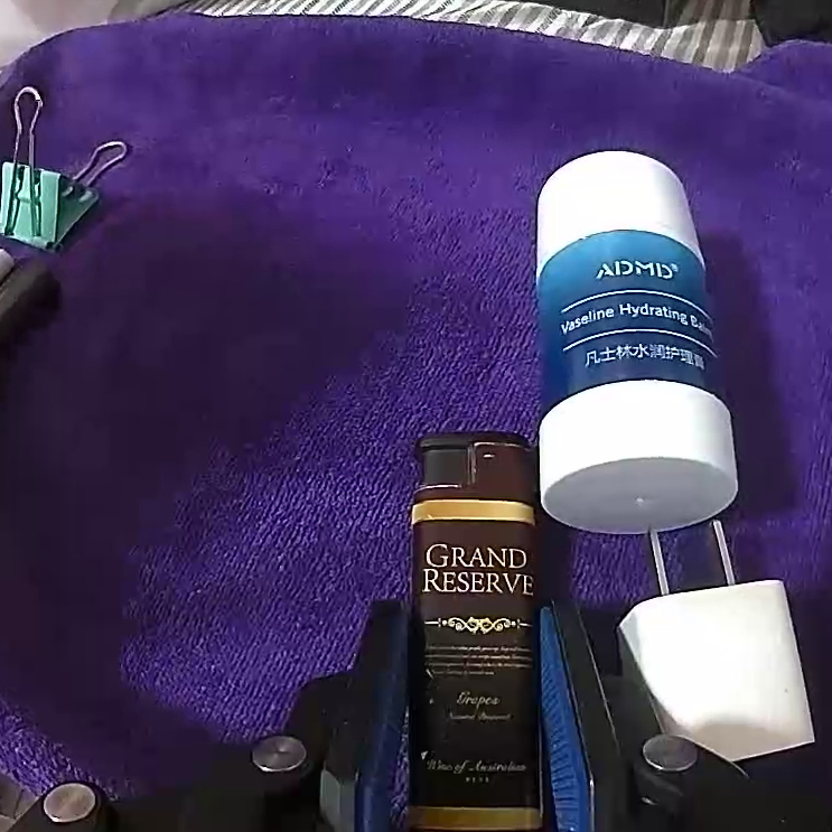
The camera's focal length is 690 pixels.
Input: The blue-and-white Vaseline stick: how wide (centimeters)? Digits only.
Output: 3.2
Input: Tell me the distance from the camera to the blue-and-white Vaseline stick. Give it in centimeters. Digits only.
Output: 10.7
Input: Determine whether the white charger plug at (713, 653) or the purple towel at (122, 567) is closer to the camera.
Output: white charger plug
